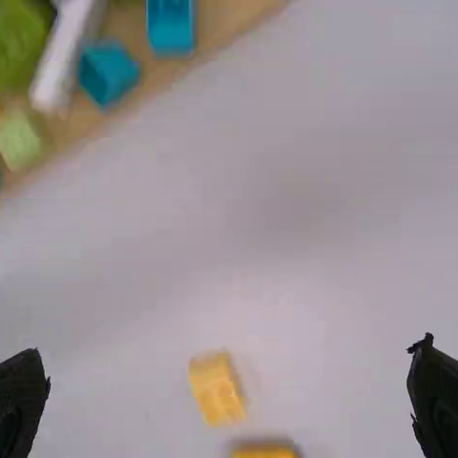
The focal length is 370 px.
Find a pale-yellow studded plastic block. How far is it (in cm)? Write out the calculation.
Location: (214, 384)
Opposite edges: (204, 355), (227, 424)
Apparent size = √((227 - 204)² + (424 - 355)²) = 73 px
True size ≈ 5.4 cm
Depth = focal length × true size / apparent size = 370 × 5.4 / 73 = 27.4 cm
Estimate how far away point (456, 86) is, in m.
0.269
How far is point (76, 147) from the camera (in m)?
0.307
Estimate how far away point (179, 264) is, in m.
0.303
